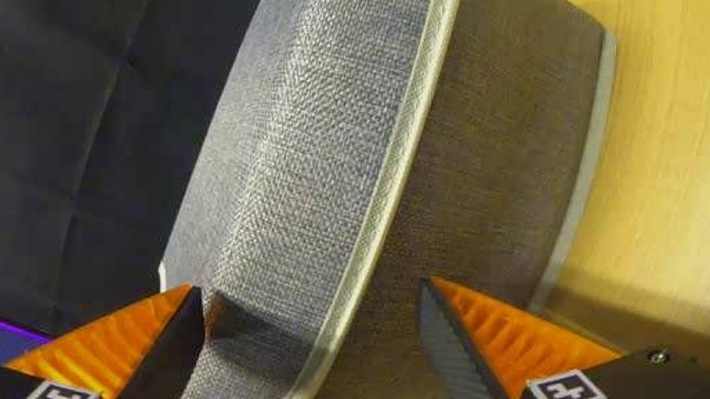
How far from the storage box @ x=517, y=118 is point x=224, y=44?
They're about 82.4 centimeters apart.
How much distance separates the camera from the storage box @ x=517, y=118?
Estimated at 18.7 centimeters.
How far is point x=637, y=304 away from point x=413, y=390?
They're about 11.2 centimeters apart.
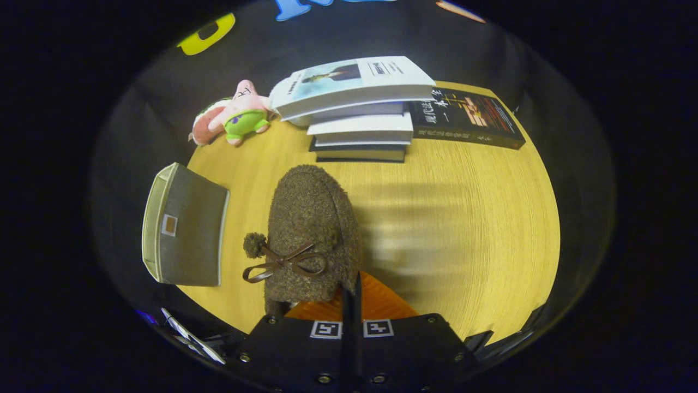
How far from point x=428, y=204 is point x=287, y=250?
They're about 23.4 centimeters apart.
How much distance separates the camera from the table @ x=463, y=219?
Estimated at 25.6 centimeters.
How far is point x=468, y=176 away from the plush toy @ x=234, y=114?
They're about 56.8 centimeters apart.
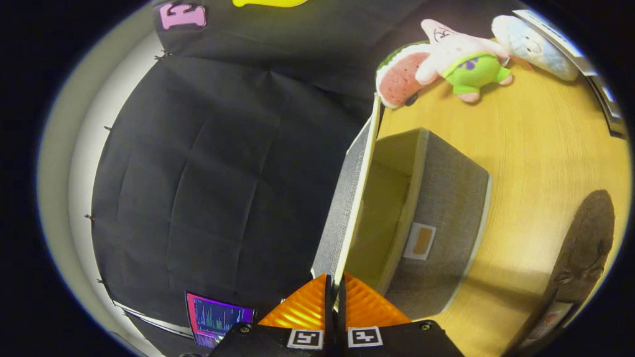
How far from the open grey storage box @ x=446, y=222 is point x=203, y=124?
They're about 99.4 centimeters apart.
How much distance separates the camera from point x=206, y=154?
Estimated at 82.3 centimeters.
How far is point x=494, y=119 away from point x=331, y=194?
They're about 81.3 centimeters apart.
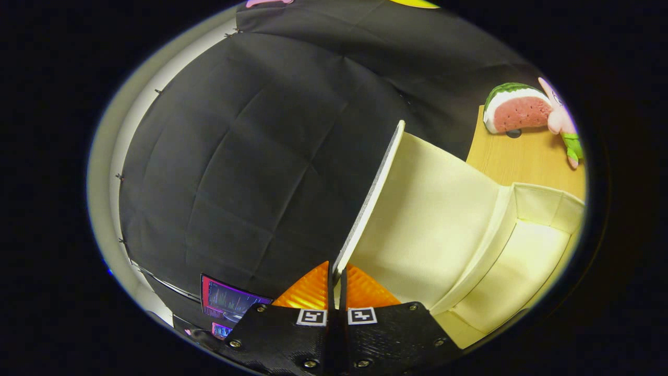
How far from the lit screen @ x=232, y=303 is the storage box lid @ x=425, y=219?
They're about 80.0 centimeters apart.
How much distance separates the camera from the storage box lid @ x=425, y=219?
Estimated at 17.6 centimeters.
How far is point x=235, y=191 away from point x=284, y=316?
They're about 60.8 centimeters apart.
